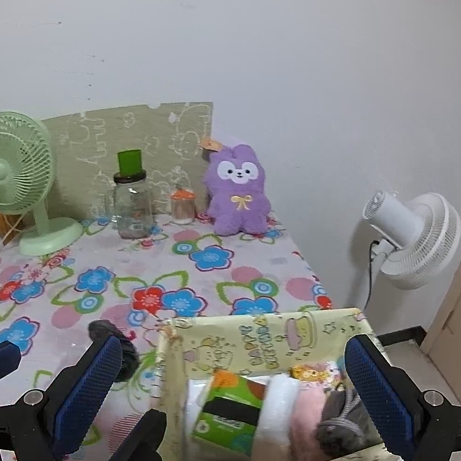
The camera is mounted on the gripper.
**Question:** If I drew a straight line from the yellow cartoon-print fabric box at (262,338) to the green tissue pack at (229,412), how long would it be? Roughly is fine.
**Answer:** Around 8 centimeters

**Question:** need width of the purple plush
Roughly is fine.
**Answer:** Around 13 centimeters

**Question:** How much distance separates the camera from the purple plush? Roughly is fine.
**Answer:** Around 61 centimeters

**Question:** Does the green tissue pack or the yellow cartoon-print fabric box sit farther from the camera?
**Answer:** The yellow cartoon-print fabric box

